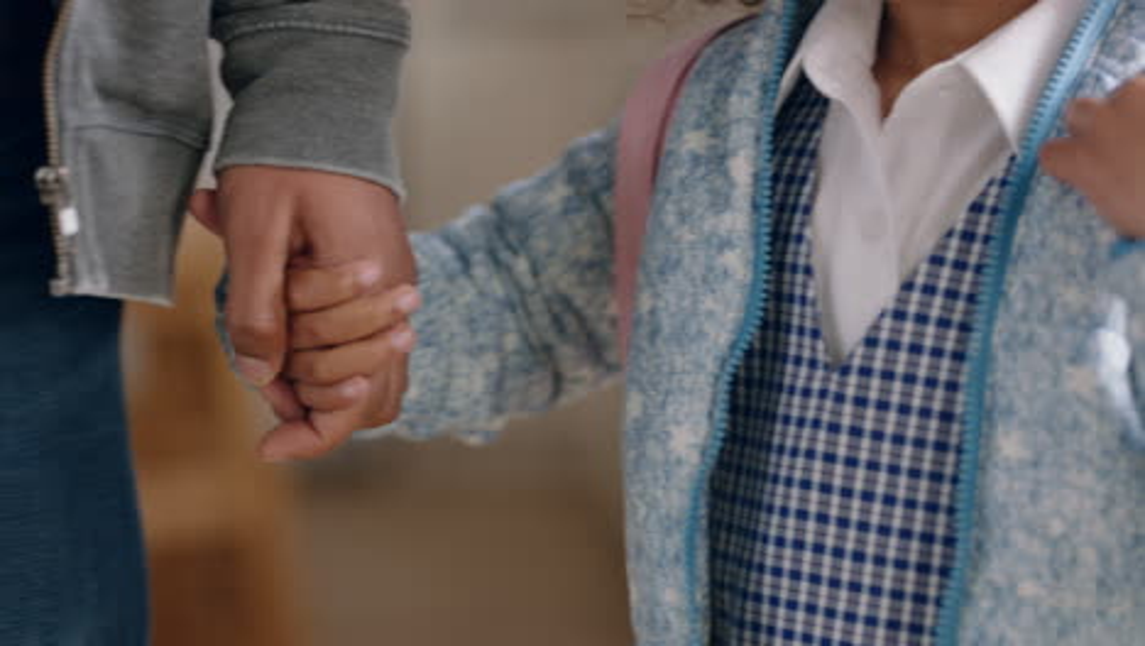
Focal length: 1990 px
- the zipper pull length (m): 0.038
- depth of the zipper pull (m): 1.040
